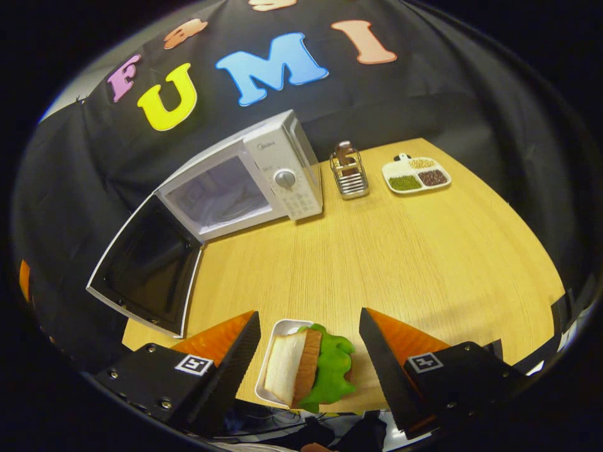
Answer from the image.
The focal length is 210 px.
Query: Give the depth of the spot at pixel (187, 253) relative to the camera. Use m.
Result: roughly 0.479 metres
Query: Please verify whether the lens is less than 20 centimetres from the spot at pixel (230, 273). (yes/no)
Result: no
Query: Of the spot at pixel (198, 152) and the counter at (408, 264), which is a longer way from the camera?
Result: the spot at pixel (198, 152)
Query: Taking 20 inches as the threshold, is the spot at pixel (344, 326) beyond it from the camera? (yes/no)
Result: no
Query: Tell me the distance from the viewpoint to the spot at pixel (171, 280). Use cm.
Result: roughly 38.4 centimetres
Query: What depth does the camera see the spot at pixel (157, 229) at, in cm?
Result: roughly 41.1 centimetres
